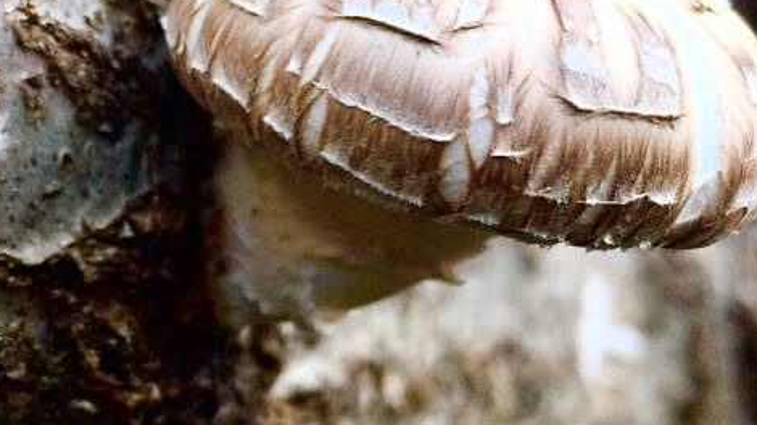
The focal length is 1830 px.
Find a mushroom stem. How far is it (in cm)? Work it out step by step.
Position in the image: (314, 242)
Edges: (215, 229), (479, 251)
Size in pixels = √((479 − 215)² + (251 − 229)²) = 265 px
Physical size ≈ 2.9 cm
Distance = focal length × physical size ÷ size in pixels = 1830 × 2.9 ÷ 265 = 20.0 cm
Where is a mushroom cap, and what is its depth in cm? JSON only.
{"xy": [485, 71], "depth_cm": 16.6}
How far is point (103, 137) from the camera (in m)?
0.196
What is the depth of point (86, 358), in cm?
20.0
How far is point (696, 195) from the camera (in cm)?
17.3
